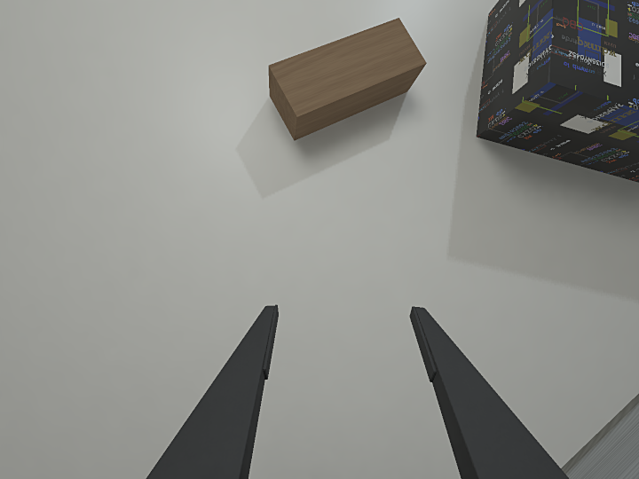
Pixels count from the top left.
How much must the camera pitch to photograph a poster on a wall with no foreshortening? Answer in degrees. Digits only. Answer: 77
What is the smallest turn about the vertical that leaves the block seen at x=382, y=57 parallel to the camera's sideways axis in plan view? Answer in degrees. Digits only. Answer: 29
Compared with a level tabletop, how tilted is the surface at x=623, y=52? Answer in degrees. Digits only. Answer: 0
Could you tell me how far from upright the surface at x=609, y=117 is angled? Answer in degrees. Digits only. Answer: 0
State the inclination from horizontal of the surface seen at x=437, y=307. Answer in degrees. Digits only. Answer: 0
